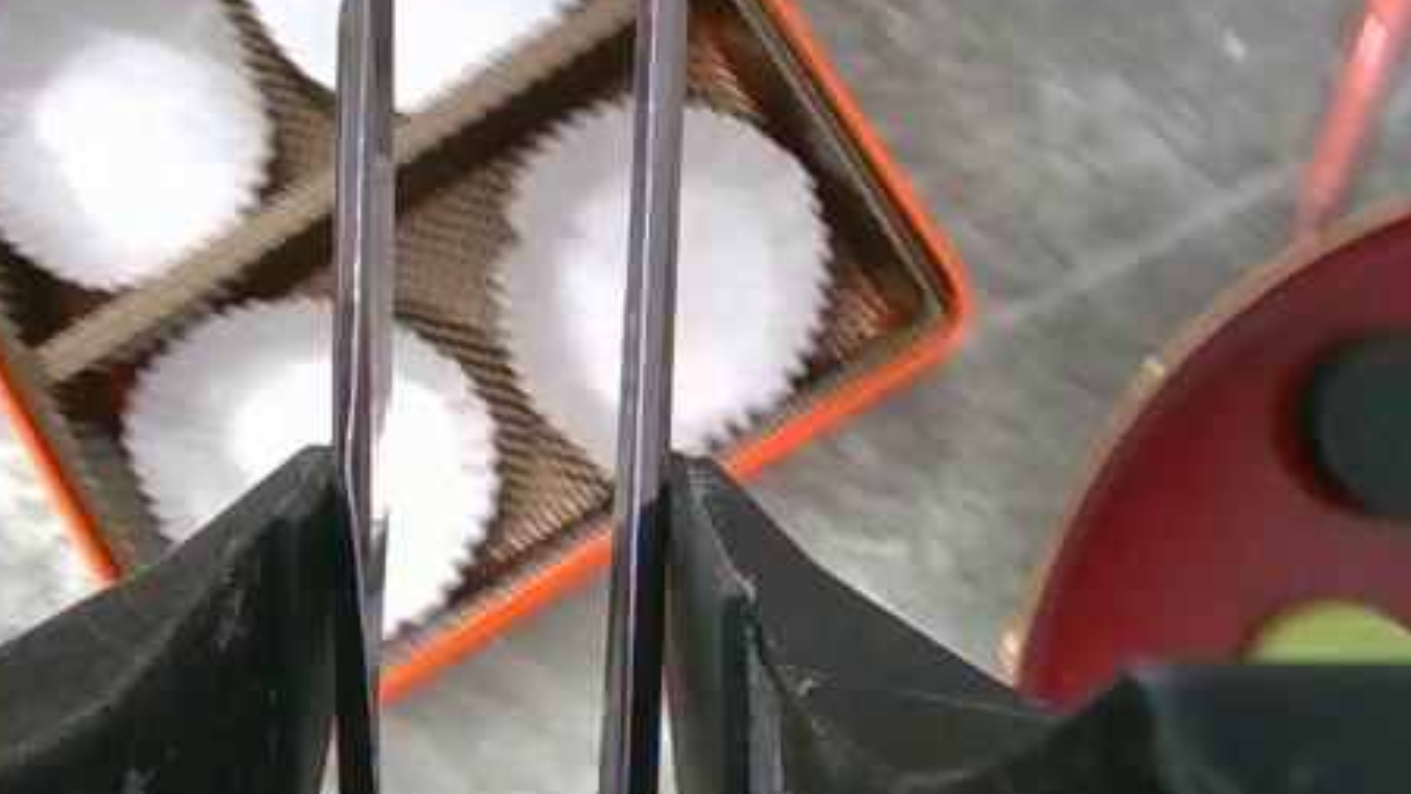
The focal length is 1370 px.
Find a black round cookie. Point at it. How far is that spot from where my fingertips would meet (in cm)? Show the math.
Where the fingertips would meet: pixel (508, 479), depth: about 14.9 cm
Black round cookie: pixel (1409, 409), depth: about 32.2 cm
Ahead = object depth - fingertip depth = 32.2 - 14.9 = 17.3 cm
Right of the fingertips: about 20.8 cm
Down from the fingertips: about 0.6 cm
Total distance = sqrt(ahead^2 + right^2 + down^2) = sqrt(17.3^2 + 20.8^2 + 0.6^2) = 27.1 cm
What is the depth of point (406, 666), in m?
0.313
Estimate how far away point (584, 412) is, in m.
0.330
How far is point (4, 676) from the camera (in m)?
0.086
